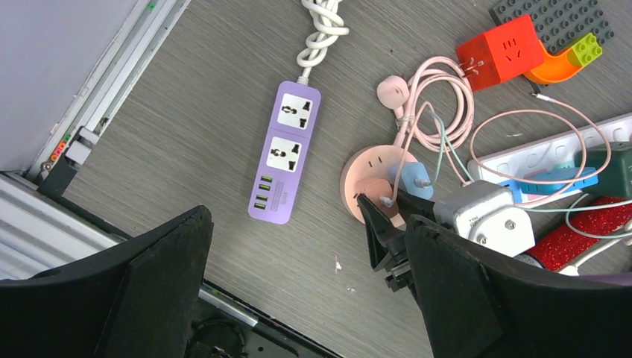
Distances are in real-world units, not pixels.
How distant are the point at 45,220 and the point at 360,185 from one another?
0.36 m

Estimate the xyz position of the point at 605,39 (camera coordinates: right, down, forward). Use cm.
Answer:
(38.9, -18.9, 42.9)

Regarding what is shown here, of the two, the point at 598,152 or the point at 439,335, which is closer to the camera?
the point at 439,335

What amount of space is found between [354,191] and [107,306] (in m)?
0.32

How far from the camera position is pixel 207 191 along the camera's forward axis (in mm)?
385

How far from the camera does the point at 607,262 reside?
0.47m

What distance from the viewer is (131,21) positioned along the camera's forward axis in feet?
1.31

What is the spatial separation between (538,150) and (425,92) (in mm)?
161

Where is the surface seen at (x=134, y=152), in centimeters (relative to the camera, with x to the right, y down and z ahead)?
(-21.1, -3.1, 37.1)

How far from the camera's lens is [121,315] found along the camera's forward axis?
0.08m

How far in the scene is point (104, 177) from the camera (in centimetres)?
36.9

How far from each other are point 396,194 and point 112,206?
325 millimetres

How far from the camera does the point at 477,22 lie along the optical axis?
0.41 m

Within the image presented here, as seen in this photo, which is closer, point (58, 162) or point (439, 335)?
point (439, 335)

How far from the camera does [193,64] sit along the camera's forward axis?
372 mm

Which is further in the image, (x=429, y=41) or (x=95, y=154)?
(x=429, y=41)

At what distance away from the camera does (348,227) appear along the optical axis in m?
0.41
